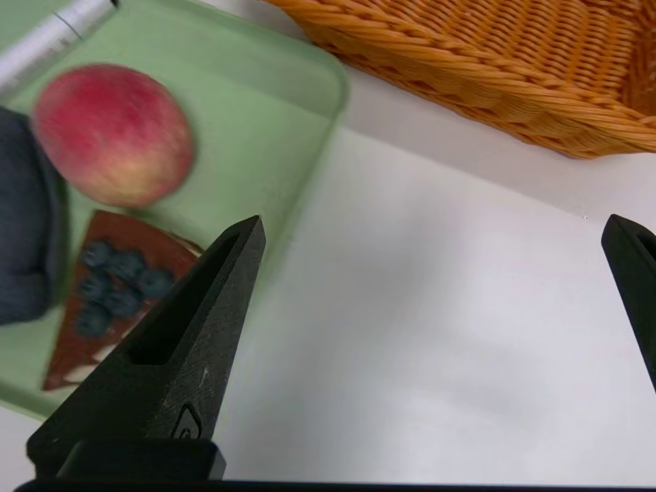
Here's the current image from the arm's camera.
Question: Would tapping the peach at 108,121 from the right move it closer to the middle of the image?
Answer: no

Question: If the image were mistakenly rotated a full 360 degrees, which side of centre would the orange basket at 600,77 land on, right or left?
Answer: right

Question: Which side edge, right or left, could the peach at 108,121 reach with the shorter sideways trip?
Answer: left

